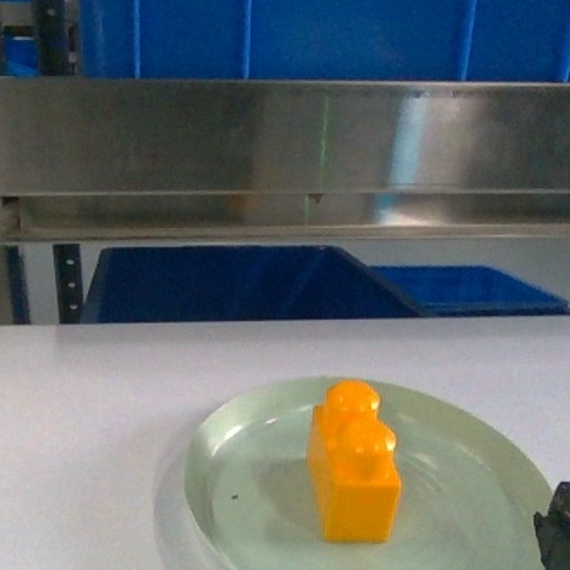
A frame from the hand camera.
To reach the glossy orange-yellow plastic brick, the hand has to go right.
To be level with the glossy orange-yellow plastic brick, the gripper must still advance 16.7 centimeters.
